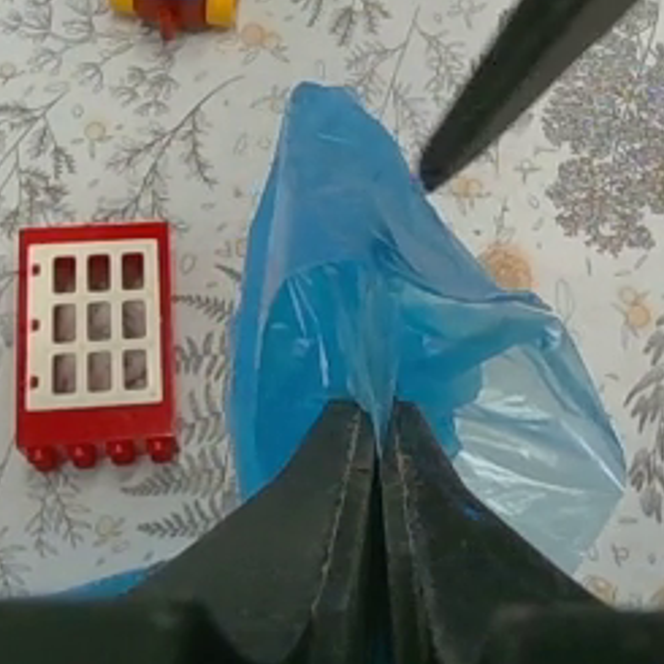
1. Which is at a greater distance from the camera, the trash bag at column 369, row 307 or the red toy block at column 93, row 280?
the red toy block
2. Estimate how far from the lens the white grid is.
approximately 17.5 inches
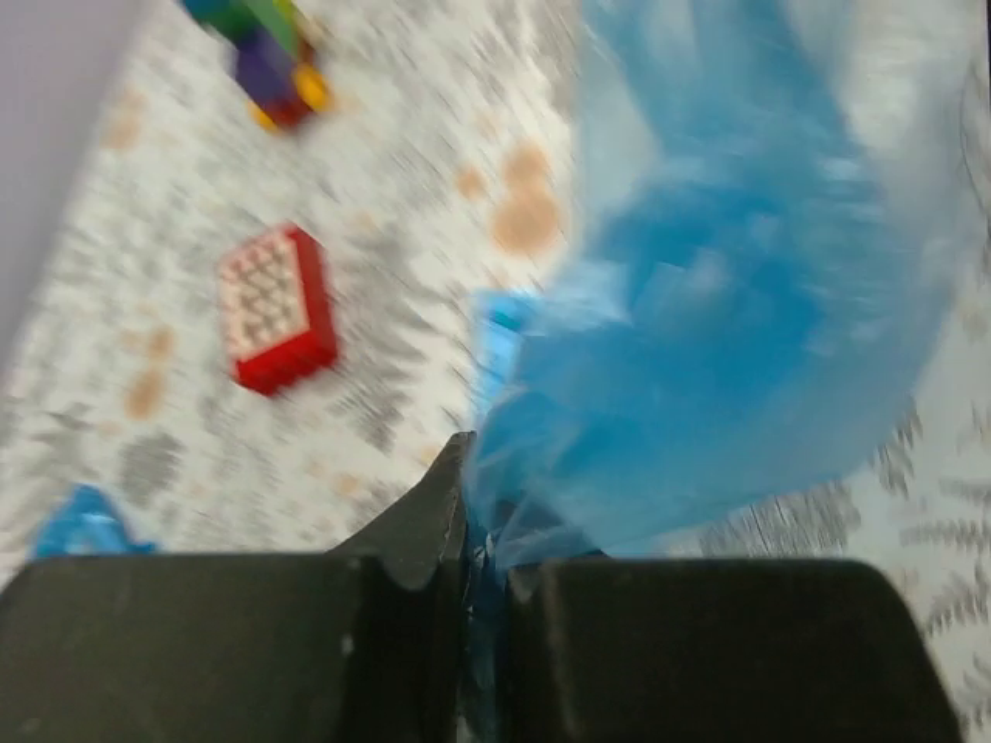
3. Estimate how far from the lens the red toy block at column 281, row 336 is.
approximately 15.0 inches
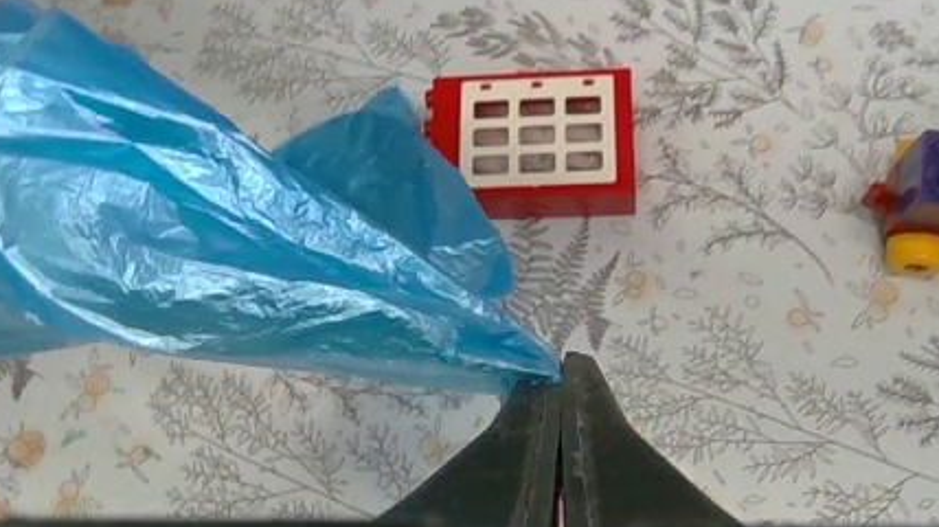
4. Estimate how far from the lens the trash bag at column 95, row 209 is.
approximately 4.9 inches
